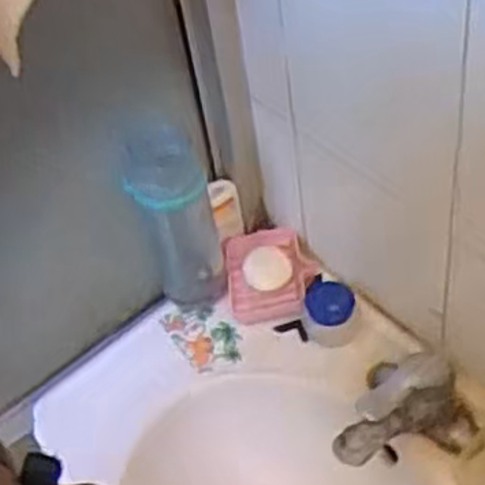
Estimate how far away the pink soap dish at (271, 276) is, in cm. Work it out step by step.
Edge pixels: (273, 227), (272, 323)
Actual size ≈ 10.3 cm
Apparent size = √((273 - 272)² + (323 - 227)²) = 96 px
Focal length ≈ 920 px
Distance = focal length · actual size / apparent size = 920 · 10.3 / 96 = 98.7 cm
